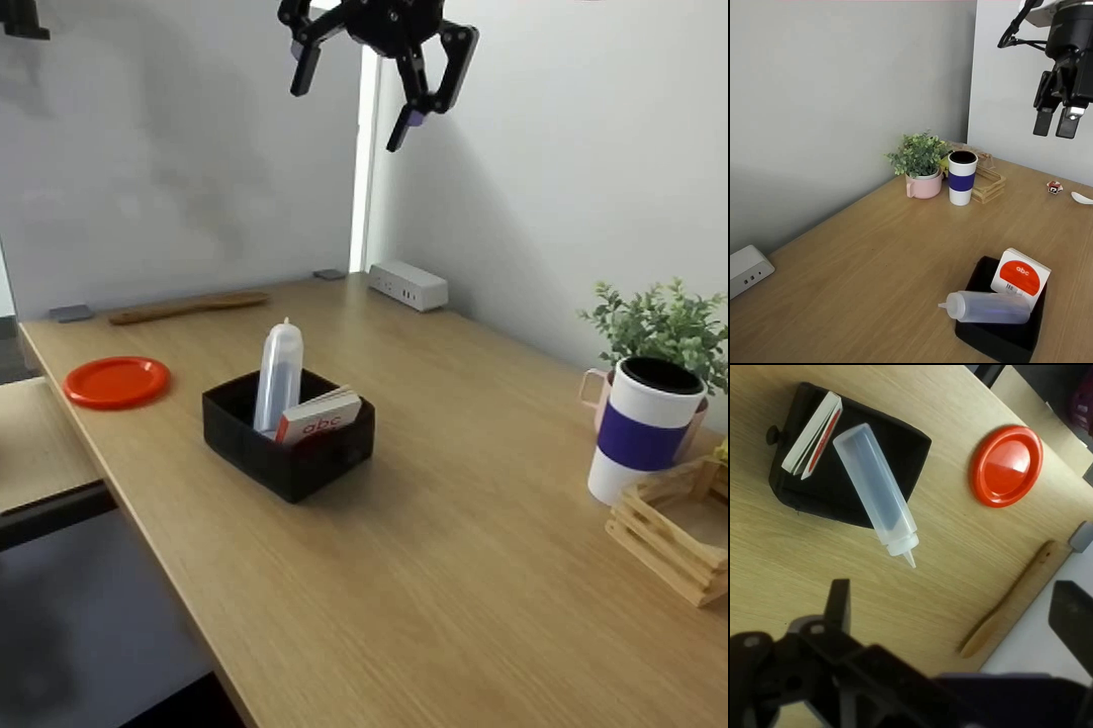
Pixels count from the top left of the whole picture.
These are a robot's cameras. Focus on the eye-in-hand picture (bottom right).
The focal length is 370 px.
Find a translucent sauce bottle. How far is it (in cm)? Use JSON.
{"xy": [882, 486], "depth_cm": 44.6}
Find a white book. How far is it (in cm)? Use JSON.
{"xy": [812, 435], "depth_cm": 37.5}
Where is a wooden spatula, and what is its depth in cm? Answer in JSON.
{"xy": [1014, 600], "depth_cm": 75.7}
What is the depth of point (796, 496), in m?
0.460
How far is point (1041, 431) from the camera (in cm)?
76.2
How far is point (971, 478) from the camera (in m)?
0.593
